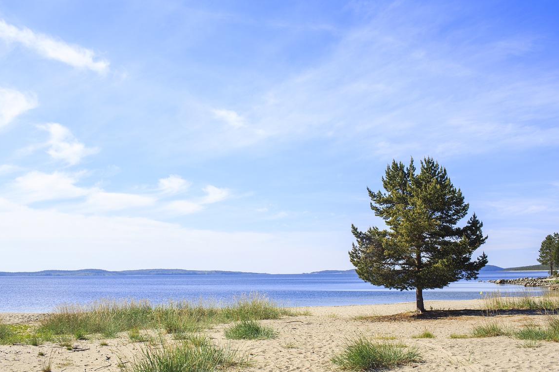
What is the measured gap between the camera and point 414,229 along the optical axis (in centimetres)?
1750

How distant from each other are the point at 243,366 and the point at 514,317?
13.3 meters

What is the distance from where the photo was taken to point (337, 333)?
13.2 m

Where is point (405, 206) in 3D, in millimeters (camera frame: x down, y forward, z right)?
(1035, 19002, 6162)

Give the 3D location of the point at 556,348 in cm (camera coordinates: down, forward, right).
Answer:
(378, 891, 645)

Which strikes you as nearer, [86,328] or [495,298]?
[86,328]

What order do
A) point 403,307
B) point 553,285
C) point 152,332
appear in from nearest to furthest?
point 152,332 < point 403,307 < point 553,285

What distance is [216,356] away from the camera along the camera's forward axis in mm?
7803

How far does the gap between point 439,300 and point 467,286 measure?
140ft

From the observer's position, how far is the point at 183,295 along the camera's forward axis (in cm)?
5407

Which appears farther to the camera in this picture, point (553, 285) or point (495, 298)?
point (553, 285)

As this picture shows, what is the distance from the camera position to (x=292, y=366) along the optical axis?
8097mm

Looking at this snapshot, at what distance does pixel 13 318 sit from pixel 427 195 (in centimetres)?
2348

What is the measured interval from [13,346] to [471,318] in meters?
16.8

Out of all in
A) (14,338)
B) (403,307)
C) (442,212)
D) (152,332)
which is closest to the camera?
(14,338)

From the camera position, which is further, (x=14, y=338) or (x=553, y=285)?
(x=553, y=285)

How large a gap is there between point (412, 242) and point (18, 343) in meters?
15.1

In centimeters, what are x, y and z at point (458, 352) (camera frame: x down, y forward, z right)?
(394, 912, 423)

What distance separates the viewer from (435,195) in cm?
1749

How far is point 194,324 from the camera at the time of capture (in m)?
12.9

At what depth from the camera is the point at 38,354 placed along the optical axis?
8980mm

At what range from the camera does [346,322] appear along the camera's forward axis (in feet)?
57.7

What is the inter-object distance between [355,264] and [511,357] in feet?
35.6
